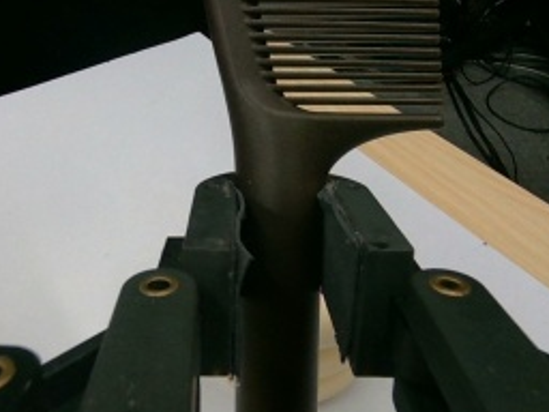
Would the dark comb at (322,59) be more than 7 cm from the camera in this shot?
yes

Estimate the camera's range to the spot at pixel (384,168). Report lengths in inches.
Depth: 16.5 in.

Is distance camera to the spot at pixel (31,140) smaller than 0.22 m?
no

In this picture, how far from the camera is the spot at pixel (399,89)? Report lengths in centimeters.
The depth is 9.7 cm.

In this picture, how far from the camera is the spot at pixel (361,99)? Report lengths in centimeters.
9.6 cm, roughly.

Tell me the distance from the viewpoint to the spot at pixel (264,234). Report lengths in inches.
It's roughly 3.8 in from the lens.

